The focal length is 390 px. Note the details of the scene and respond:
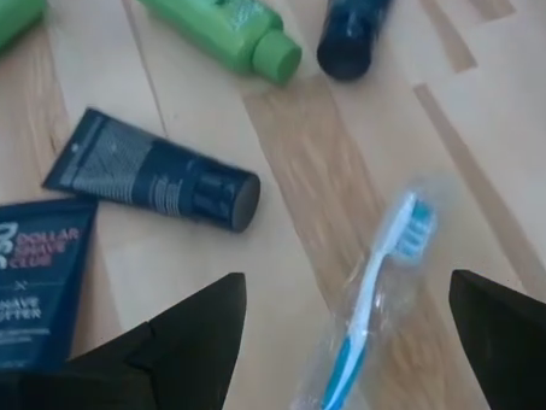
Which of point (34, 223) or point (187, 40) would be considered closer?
point (34, 223)

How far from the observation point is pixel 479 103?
0.22 m

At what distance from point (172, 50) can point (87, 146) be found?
0.262 feet

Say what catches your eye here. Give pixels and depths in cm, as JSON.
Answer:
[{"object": "blue toothbrush", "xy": [364, 298], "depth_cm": 18.0}]

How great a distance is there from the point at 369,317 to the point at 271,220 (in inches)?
2.70

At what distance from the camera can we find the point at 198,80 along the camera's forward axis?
0.23m

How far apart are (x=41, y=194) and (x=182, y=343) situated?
0.588ft

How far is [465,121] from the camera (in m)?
0.22

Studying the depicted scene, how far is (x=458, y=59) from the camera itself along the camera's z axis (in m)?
0.23

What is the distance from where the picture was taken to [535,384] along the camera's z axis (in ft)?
0.22

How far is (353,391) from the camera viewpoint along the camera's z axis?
0.565 ft

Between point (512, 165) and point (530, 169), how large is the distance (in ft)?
0.04

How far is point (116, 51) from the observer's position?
0.24 metres

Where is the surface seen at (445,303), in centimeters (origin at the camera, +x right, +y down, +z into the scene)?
(8.5, 4.9, 18.3)

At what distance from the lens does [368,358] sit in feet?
0.58

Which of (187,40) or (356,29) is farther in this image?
(187,40)

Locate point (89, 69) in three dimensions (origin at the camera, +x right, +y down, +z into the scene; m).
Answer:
(-0.105, -0.078, 0.239)

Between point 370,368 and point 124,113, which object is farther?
point 124,113
